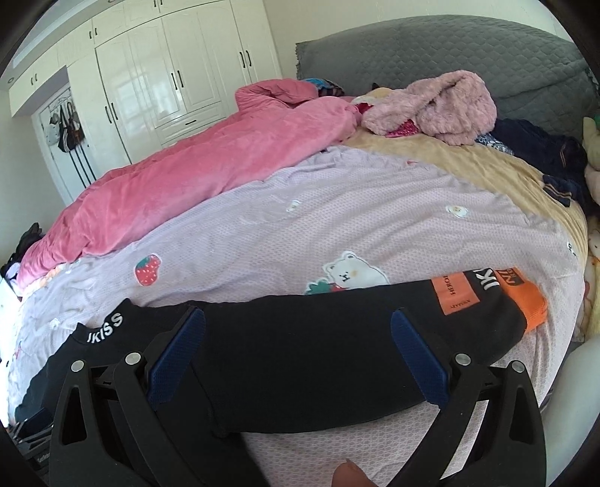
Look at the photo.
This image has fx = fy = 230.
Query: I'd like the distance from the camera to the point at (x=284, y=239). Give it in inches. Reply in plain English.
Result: 12.8 inches from the camera.
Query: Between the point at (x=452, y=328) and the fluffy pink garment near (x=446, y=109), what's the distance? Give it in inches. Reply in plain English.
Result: About 28.4 inches.
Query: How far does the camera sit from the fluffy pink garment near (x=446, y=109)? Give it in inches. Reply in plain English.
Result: The fluffy pink garment near (x=446, y=109) sits about 20.9 inches away.
